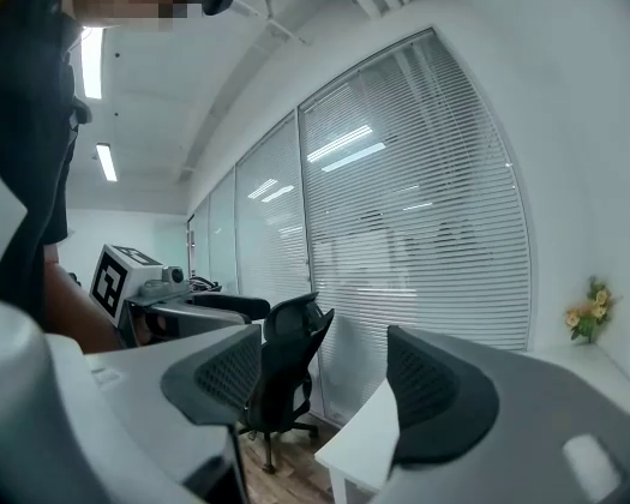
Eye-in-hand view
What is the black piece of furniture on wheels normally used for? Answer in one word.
Sitting
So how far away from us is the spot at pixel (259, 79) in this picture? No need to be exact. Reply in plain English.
Close to 167cm.
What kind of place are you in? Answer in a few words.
An office-like room
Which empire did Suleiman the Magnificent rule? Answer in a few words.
The Ottoman Empire
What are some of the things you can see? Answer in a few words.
Office chair, window blinds, flowers, ceiling lights, person, white table
